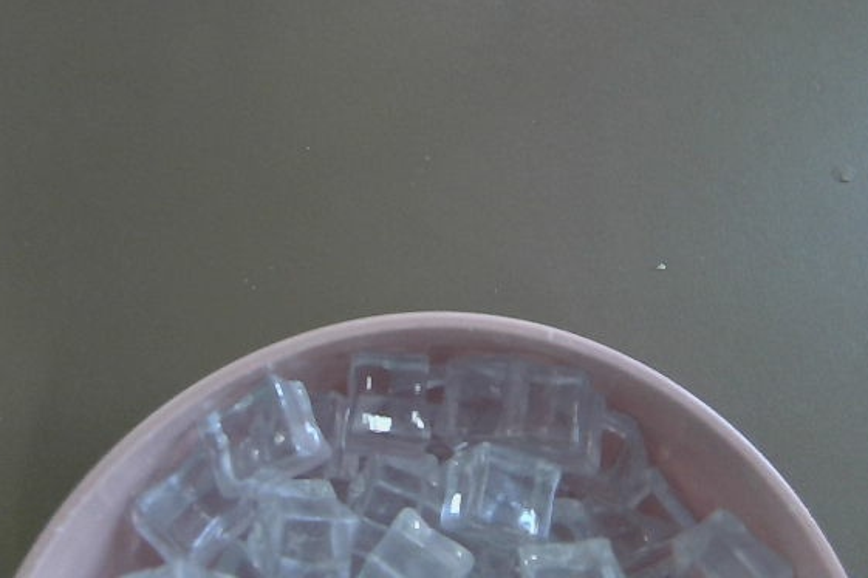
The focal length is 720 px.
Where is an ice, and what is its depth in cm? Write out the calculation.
Position in the image: (263, 439)
Edge pixels: (211, 455), (312, 413)
Size in the image = sqrt((312 - 211)^2 + (455 - 413)^2) = 109 px
Physical size ≈ 2.9 cm
Distance = focal length * physical size / size in the image = 720 * 2.9 / 109 = 19.2 cm
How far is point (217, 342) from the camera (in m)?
0.258
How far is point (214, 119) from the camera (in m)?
0.270
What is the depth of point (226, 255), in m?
0.263
